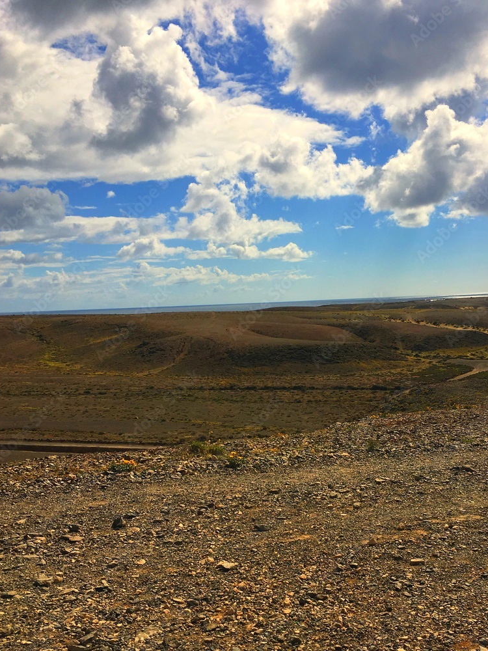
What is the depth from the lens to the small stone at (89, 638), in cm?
763.7
